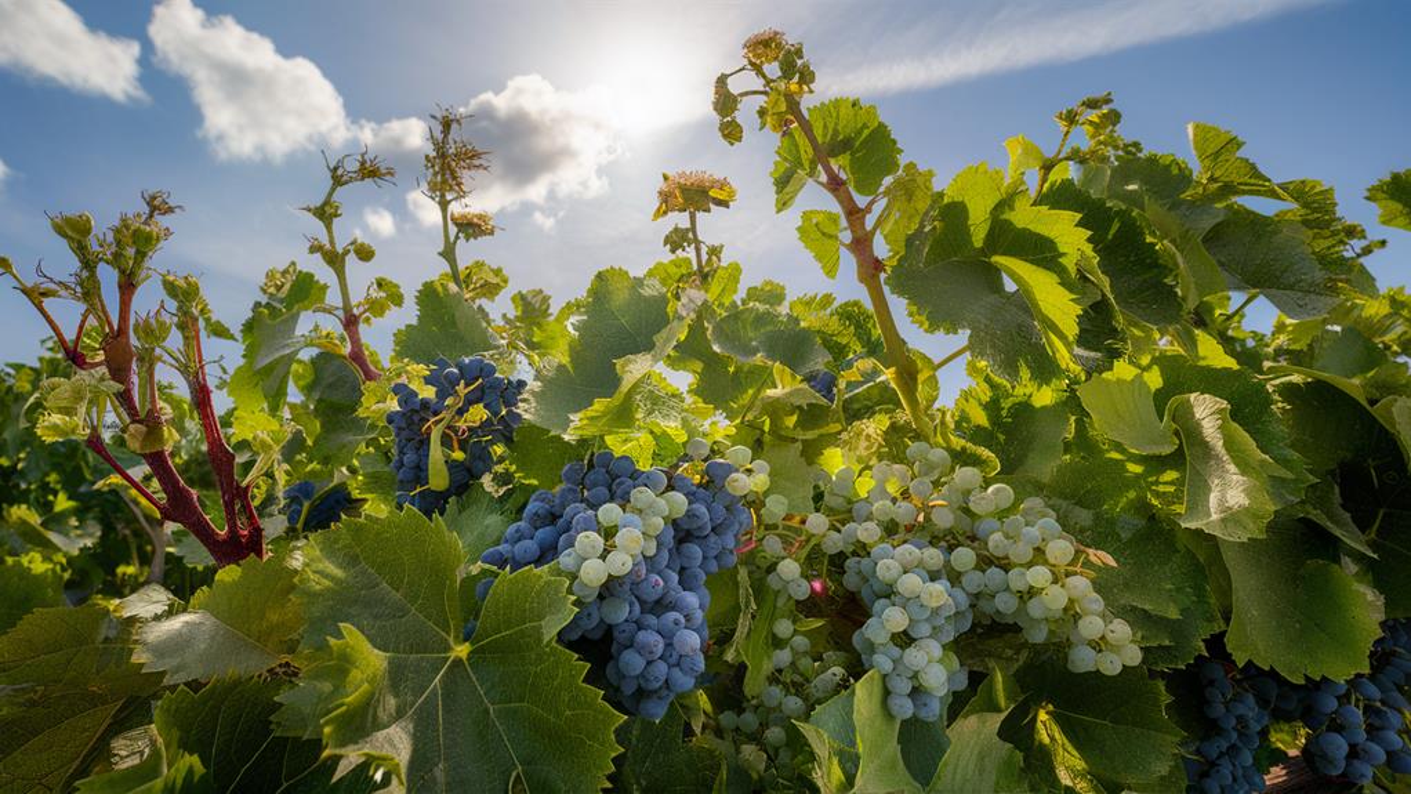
the green grape leaf @ <986, 267> - width: 13 centimetres
nearest pick (the grape stem @ <870, 274>, the green grape cluster @ <939, 573>): the green grape cluster
true length of the green grape cluster @ <939, 573>: 21 centimetres
